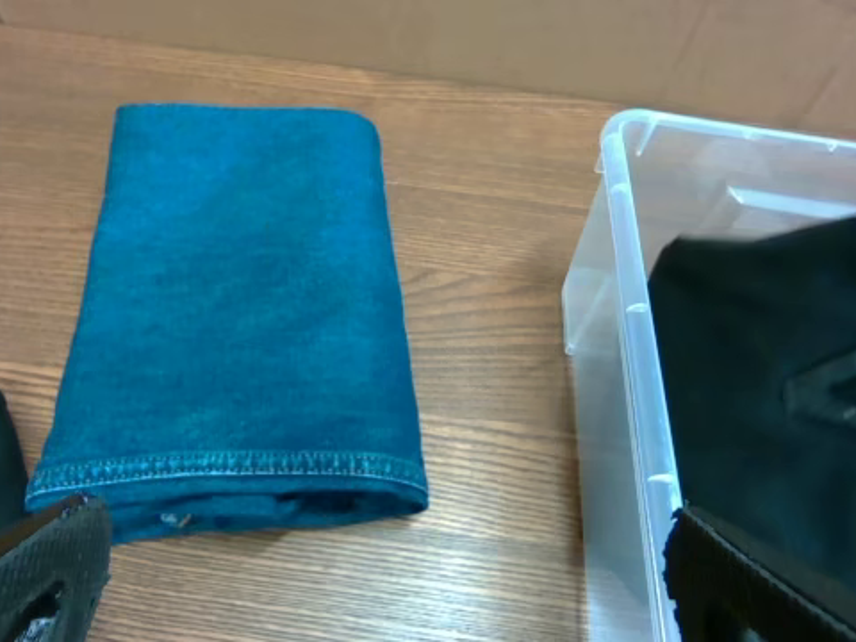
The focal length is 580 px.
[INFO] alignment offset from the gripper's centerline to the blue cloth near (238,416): left by 7.2 cm; down by 9.5 cm
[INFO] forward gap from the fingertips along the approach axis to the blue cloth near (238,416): 16.5 cm
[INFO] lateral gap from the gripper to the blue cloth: left by 7.2 cm
